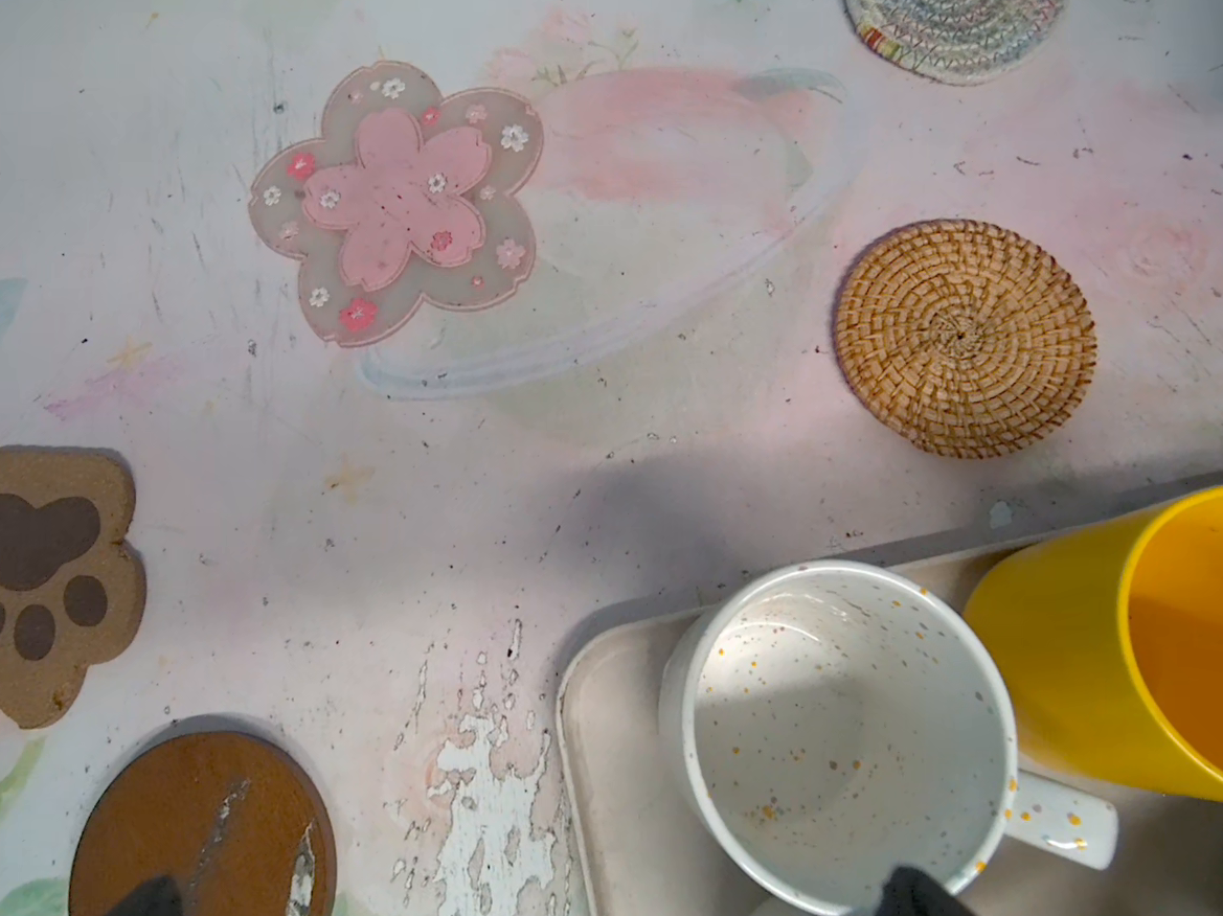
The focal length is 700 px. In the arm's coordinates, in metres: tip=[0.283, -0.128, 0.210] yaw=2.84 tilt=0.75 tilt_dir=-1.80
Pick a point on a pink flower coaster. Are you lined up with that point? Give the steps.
Pink flower coaster: at (399, 201)
Spot straight below the gripper: (567, 752)
Gap right in the image ~ -0.082 m
Gap up in the image ~ 0.247 m
Image right, in the arm's axes = (cos(yaw), sin(yaw)) = (cos(2.84), sin(2.84)) = (-0.955, 0.297)
Image up, in the arm's axes = (-sin(yaw), cos(yaw)) = (-0.297, -0.955)
Move = gap right * image right + gap up * image up = -0.082 * (-0.955, 0.297) + 0.247 * (-0.297, -0.955) = (0.005, -0.260) m
Target = tip + move = (0.283, -0.128) + (0.005, -0.260) = (0.288, -0.388) m
Length of the move = sqrt(0.005**2 + (-0.260)**2) = 0.260 m
Lined up (within 0.02 m)? 0.260 >= 0.02, so no
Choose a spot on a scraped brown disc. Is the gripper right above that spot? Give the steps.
Scraped brown disc: at (202, 874)
Spot straight below the gripper: (567, 752)
Gap right in the image ~ -0.148 m
Gap up in the image ~ -0.044 m
Image right, in the arm's axes = (cos(yaw), sin(yaw)) = (cos(2.84), sin(2.84)) = (-0.955, 0.297)
Image up, in the arm's axes = (-sin(yaw), cos(yaw)) = (-0.297, -0.955)
Move = gap right * image right + gap up * image up = -0.148 * (-0.955, 0.297) + (-0.044) * (-0.297, -0.955) = (0.154, -0.002) m
Target = tip + move = (0.283, -0.128) + (0.154, -0.002) = (0.437, -0.130) m
Length of the move = sqrt(0.154**2 + (-0.002)**2) = 0.154 m
Lined up (within 0.02 m)? 0.154 >= 0.02, so no
